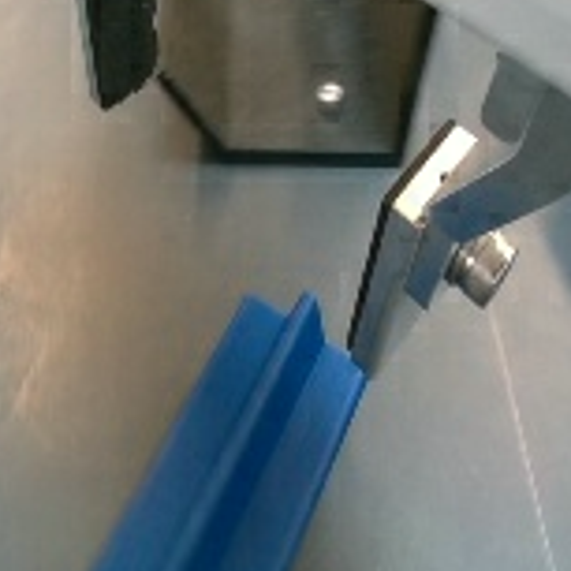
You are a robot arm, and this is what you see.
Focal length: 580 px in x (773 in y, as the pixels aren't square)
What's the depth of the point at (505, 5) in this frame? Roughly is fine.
roughly 7 centimetres

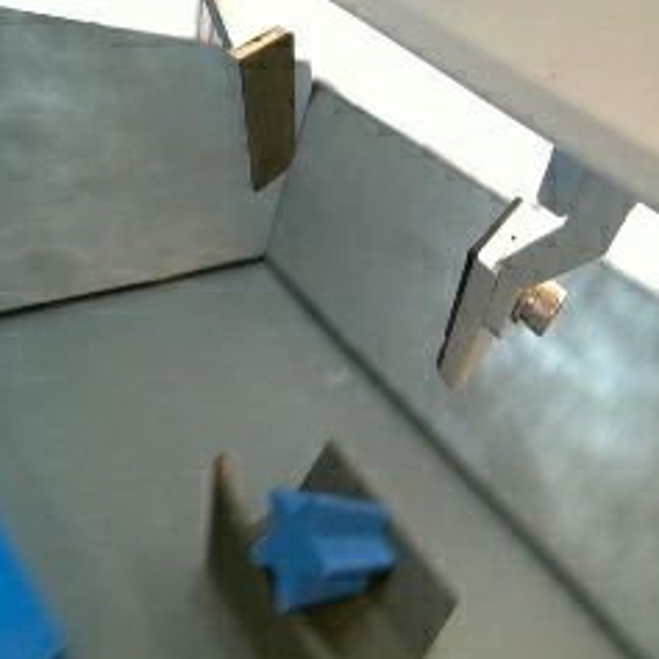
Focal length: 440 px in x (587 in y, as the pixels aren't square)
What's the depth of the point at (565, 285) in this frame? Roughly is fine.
roughly 41 centimetres

